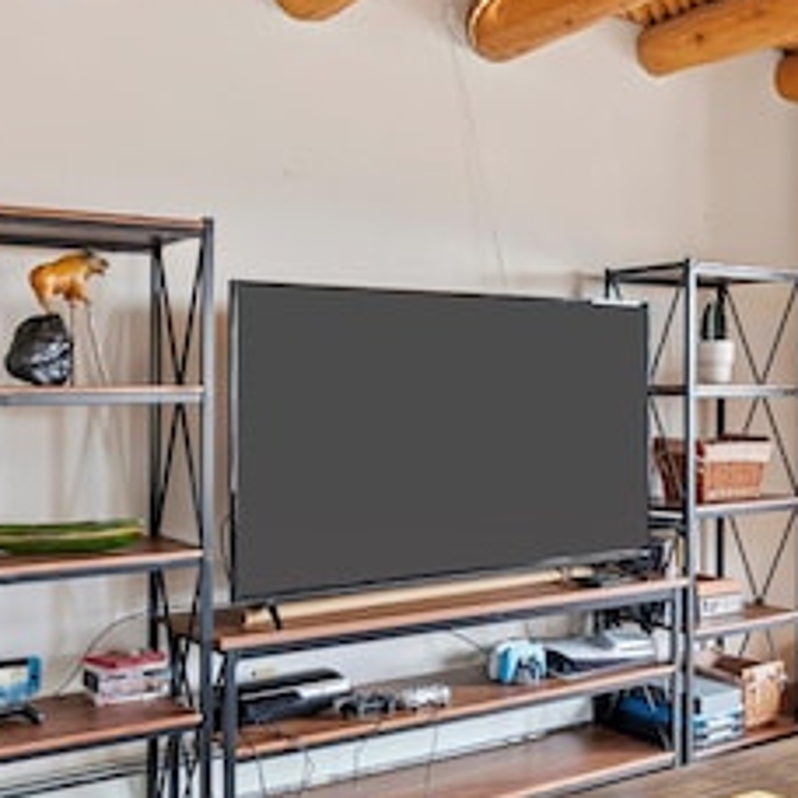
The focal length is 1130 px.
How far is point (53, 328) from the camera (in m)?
2.604
